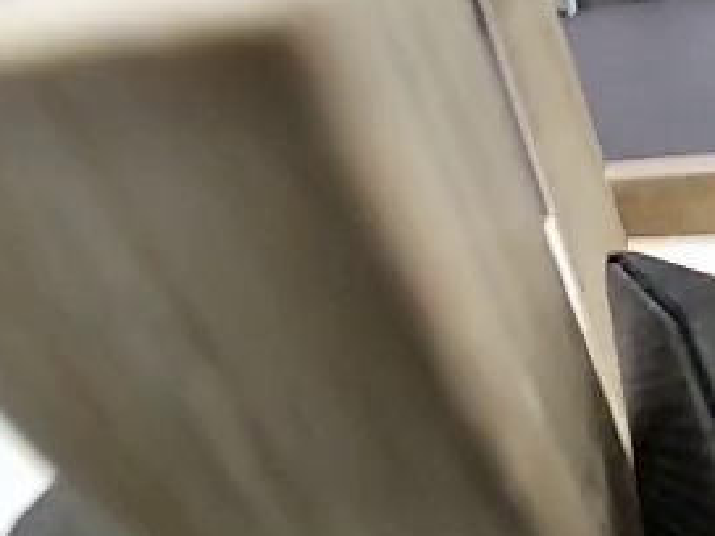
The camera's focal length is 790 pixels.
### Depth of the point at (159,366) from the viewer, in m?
0.045m.

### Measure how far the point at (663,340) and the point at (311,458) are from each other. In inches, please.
1.4in.

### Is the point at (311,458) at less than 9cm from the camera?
Yes.

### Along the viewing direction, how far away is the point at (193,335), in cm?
4.3cm.

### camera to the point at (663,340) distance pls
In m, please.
0.068m.

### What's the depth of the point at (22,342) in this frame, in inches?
1.8in.

